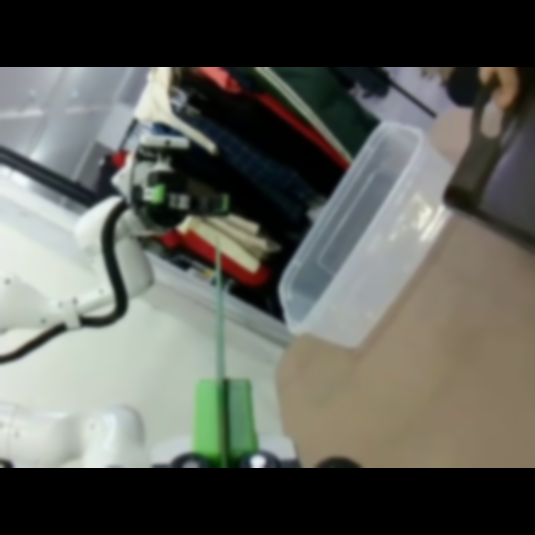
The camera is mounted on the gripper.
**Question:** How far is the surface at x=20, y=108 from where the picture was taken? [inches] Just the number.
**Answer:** 130.0

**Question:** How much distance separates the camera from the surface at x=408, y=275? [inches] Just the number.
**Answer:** 25.7

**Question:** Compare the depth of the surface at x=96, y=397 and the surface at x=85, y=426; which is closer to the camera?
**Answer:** surface at x=85, y=426

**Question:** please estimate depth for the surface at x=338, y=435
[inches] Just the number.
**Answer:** 24.4

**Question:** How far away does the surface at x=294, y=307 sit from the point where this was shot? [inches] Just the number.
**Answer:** 29.9

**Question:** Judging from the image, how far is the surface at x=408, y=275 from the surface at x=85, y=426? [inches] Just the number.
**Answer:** 23.8

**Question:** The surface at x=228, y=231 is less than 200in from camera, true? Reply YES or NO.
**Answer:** YES

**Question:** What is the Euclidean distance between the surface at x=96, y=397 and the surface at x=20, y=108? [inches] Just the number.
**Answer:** 100.1

